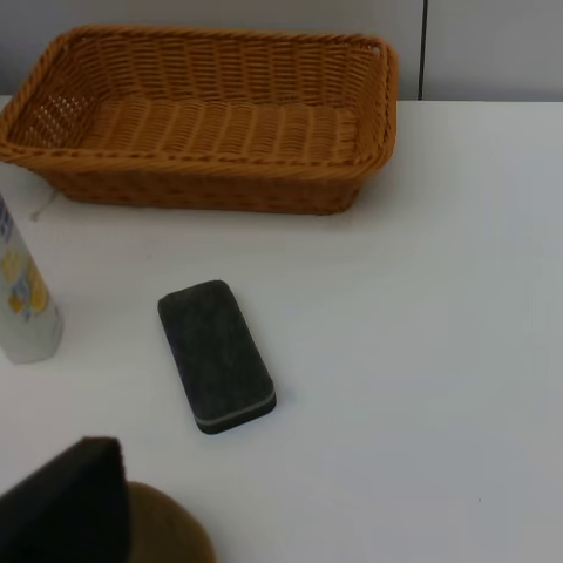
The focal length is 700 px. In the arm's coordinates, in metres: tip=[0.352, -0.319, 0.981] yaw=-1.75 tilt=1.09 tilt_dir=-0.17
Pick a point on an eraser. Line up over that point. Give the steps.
Eraser: pixel (216, 354)
Where the gripper would land: below the image
Error right in the image ≈ -0.106 m
Error up in the image ≈ 0.202 m
Image right, in the arm's axes = (cos(yaw), sin(yaw)) = (cos(-1.75), sin(-1.75)) = (-0.178, -0.984)
Image up, in the arm's axes = (-sin(yaw), cos(yaw)) = (0.984, -0.178)
Move = error right · image right + error up · image up = -0.106 · (-0.178, -0.984) + 0.202 · (0.984, -0.178) = (0.218, 0.068) m
New position = tip + move = (0.352, -0.319) + (0.218, 0.068) = (0.570, -0.251) m
Length of the move = √(0.218² + 0.068²) = 0.228 m
Lined up before moving (within 0.02 m)? 0.228 ≥ 0.02, so no
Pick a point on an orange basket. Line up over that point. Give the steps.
Orange basket: pixel (207, 187)
Where the gripper would land: below the image
Error right in the image ≈ -0.130 m
Error up in the image ≈ 0.349 m
Image right, in the arm's axes = (cos(yaw), sin(yaw)) = (cos(-1.75), sin(-1.75)) = (-0.178, -0.984)
Image up, in the arm's axes = (-sin(yaw), cos(yaw)) = (0.984, -0.178)
Move = error right · image right + error up · image up = -0.130 · (-0.178, -0.984) + 0.349 · (0.984, -0.178) = (0.367, 0.066) m
New position = tip + move = (0.352, -0.319) + (0.367, 0.066) = (0.719, -0.253) m
Length of the move = √(0.367² + 0.066²) = 0.373 m
Lined up before moving (within 0.02 m)? 0.373 ≥ 0.02, so no
